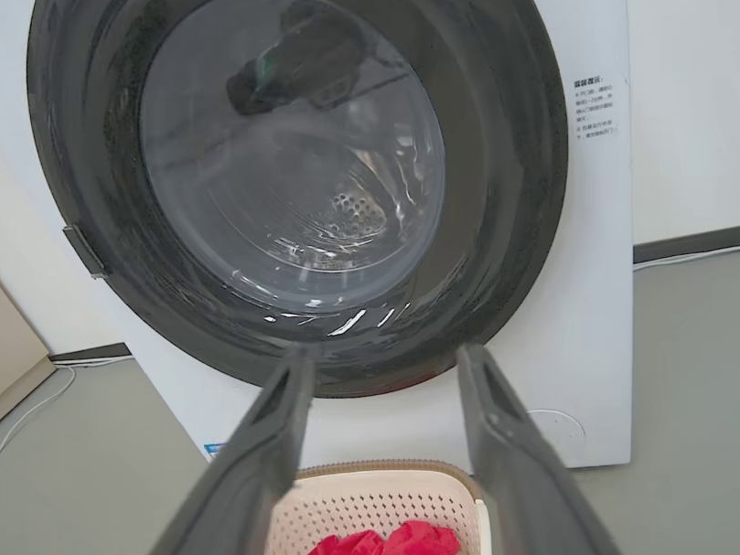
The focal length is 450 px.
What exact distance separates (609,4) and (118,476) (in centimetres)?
110.8

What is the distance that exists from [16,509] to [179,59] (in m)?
1.03

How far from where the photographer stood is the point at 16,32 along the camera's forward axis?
1.489 feet

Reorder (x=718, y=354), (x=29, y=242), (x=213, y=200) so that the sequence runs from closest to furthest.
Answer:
(x=213, y=200) < (x=718, y=354) < (x=29, y=242)

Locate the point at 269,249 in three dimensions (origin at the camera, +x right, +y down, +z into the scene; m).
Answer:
(-0.117, -0.033, 0.529)

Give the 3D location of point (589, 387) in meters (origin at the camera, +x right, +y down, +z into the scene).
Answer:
(0.271, 0.135, 0.535)

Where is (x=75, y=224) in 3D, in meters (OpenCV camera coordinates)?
(-0.319, -0.057, 0.494)

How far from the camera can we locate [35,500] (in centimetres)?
92.6

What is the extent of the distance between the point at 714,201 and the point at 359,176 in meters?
1.03

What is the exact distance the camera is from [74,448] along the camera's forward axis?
1.07 meters

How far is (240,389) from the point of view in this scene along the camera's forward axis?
0.59 meters

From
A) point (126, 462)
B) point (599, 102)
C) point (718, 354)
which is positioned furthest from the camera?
point (126, 462)

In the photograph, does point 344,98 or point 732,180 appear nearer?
point 344,98

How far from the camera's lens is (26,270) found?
4.642 feet

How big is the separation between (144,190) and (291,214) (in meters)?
0.16

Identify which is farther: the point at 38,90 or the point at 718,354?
the point at 718,354

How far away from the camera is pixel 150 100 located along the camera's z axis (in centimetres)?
45.2

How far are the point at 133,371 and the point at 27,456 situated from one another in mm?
332

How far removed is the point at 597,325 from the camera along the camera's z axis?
498mm

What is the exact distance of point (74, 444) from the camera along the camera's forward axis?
3.553ft

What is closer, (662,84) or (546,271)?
(546,271)

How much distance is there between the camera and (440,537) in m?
0.50

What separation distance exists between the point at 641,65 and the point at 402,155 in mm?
779
